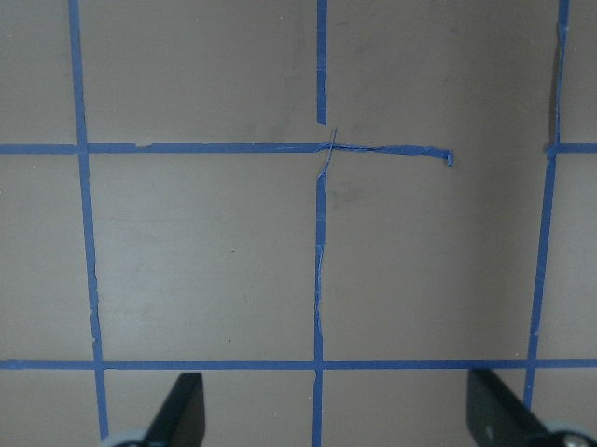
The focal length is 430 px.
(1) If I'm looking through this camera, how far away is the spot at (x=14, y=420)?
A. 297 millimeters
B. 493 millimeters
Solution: B
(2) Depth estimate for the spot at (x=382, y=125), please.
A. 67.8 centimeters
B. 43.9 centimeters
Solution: B
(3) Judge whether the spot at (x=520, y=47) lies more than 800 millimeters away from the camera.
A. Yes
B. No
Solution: B
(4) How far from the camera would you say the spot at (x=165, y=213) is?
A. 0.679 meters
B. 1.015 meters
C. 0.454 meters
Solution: C
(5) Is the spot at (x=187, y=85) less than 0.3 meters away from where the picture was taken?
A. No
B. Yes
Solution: A
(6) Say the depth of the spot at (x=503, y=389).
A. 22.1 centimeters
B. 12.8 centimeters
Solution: B
